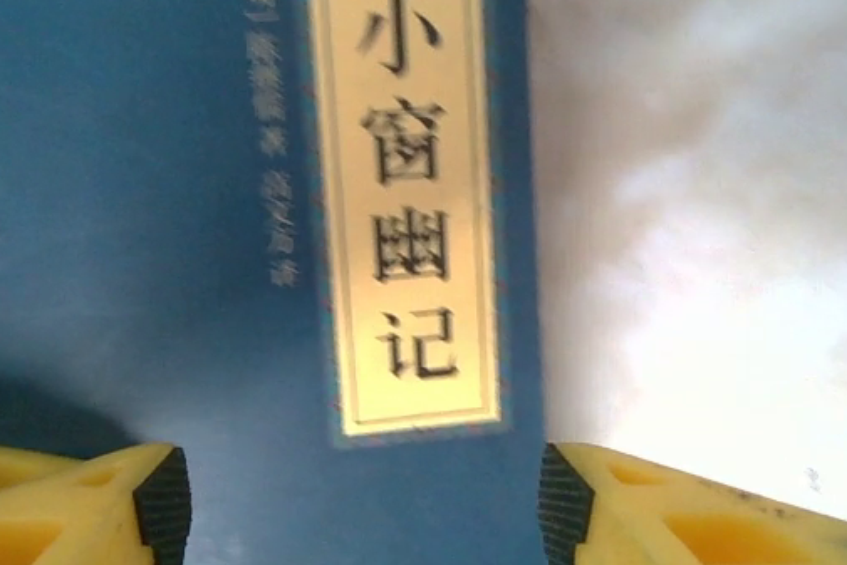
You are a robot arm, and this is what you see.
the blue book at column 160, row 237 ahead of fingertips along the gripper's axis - 3 cm
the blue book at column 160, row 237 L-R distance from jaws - 3 cm left
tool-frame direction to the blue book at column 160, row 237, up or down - up
